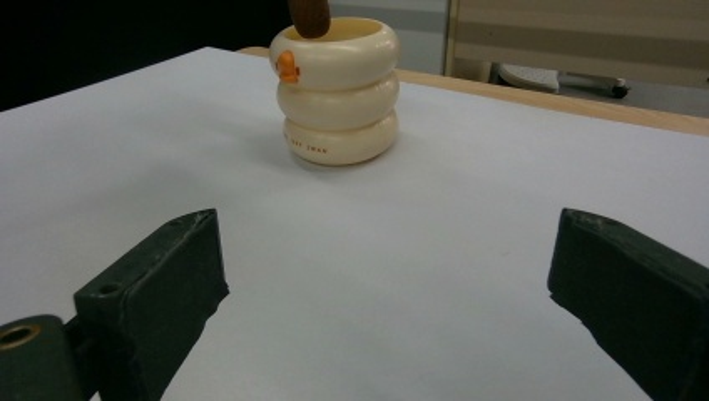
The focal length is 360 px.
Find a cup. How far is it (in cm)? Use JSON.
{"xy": [333, 69], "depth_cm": 25.3}
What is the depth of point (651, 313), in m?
0.066
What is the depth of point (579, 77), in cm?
182.2
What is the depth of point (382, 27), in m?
0.282
